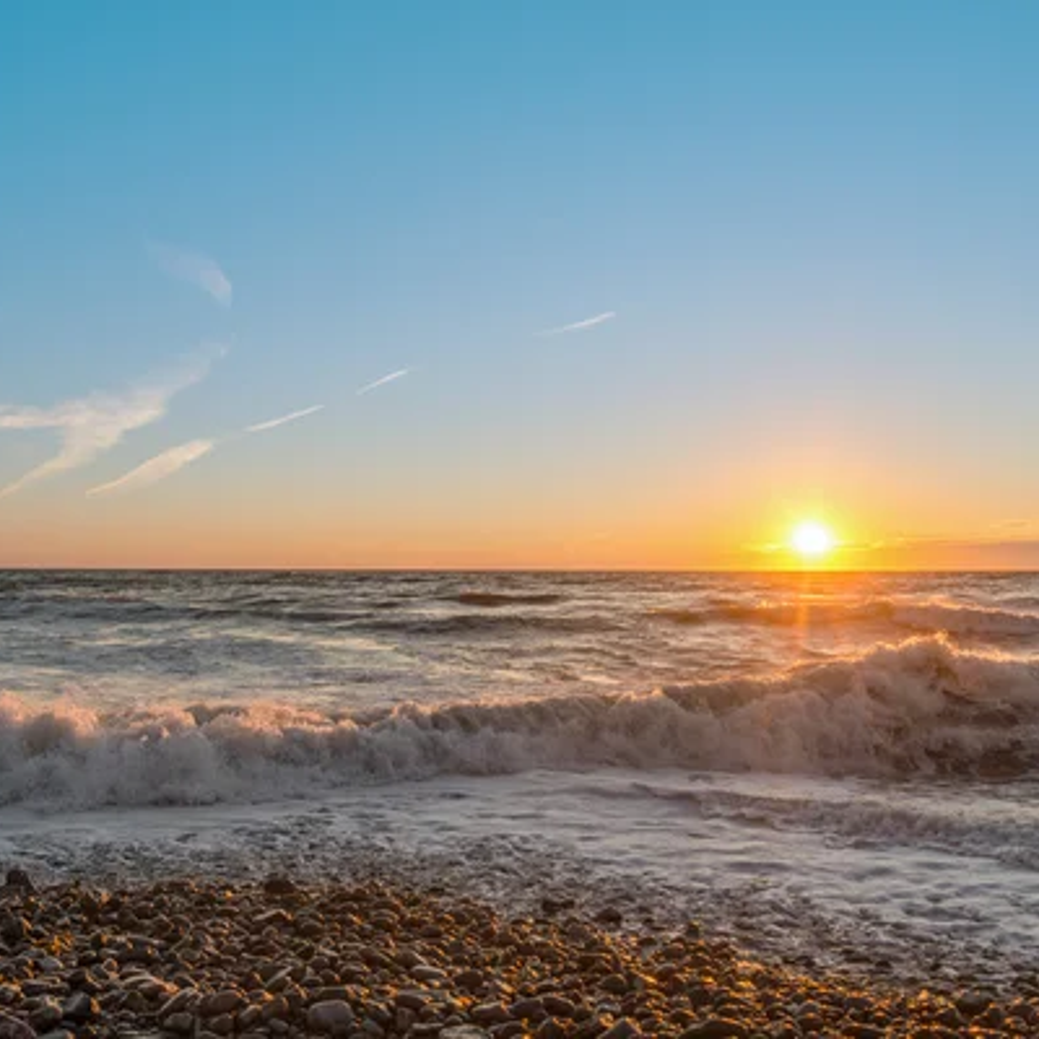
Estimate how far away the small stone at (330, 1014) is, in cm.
434.4
